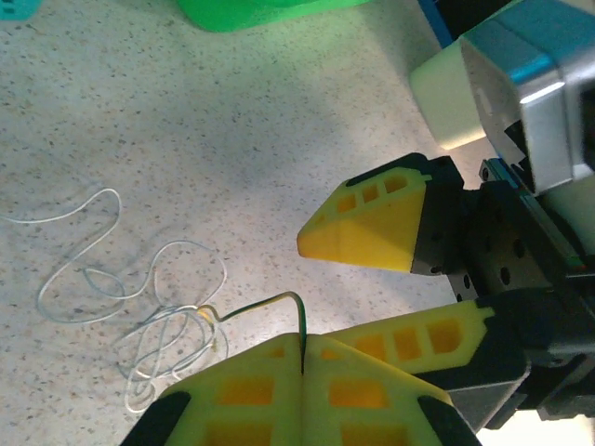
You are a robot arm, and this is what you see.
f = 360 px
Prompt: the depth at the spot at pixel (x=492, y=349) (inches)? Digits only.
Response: 3.8

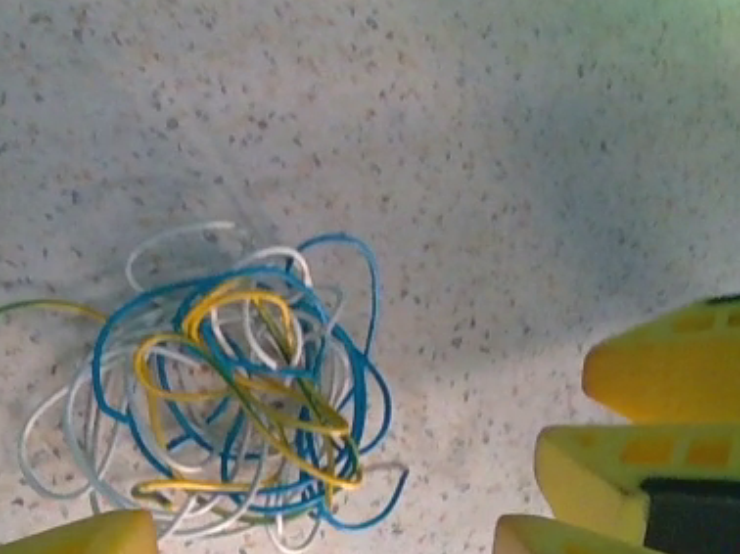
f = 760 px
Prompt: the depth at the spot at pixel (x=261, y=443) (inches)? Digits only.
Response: 8.5

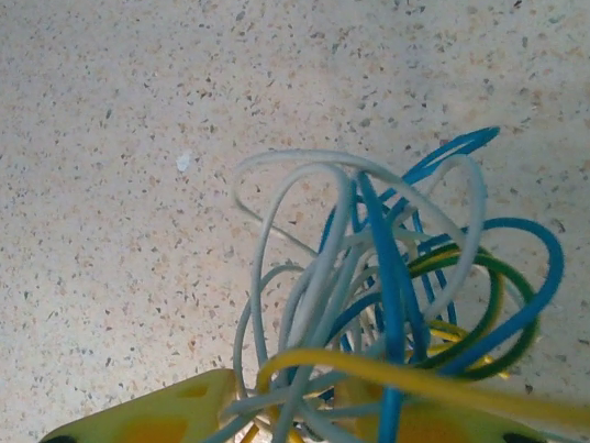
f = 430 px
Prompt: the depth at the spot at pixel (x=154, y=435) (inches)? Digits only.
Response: 2.7

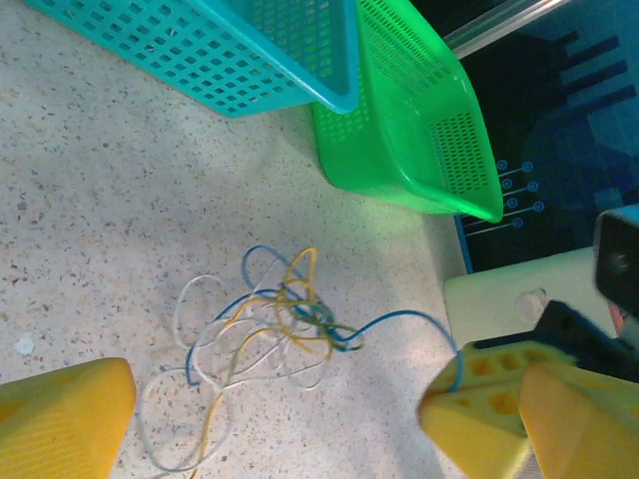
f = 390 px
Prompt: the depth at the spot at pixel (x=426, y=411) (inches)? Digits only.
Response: 5.9

